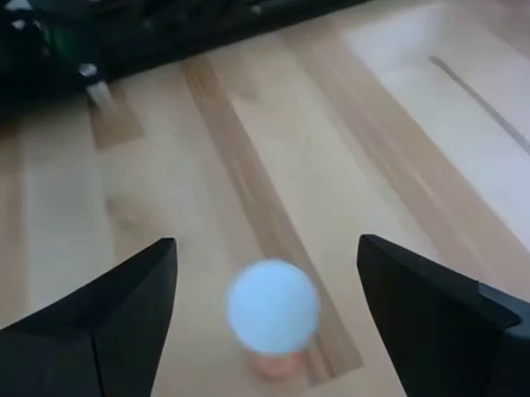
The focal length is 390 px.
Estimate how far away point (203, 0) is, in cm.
25.1
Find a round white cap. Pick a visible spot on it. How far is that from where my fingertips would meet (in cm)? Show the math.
Where the fingertips would meet: pixel (265, 253), depth ≈ 11.0 cm
Round white cap: pixel (275, 308), depth ≈ 10.6 cm
Forward = object depth - fingertip depth = 10.6 - 11.0 = -0.4 cm
Right of the fingertips ≈ 0.3 cm
Down from the fingertips ≈ 1.5 cm
Straight-line distance = √(forward² + right² + down²) = √((-0.4)² + 0.3² + 1.5²) = 1.6 cm
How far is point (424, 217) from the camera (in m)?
0.182
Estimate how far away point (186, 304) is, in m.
0.172
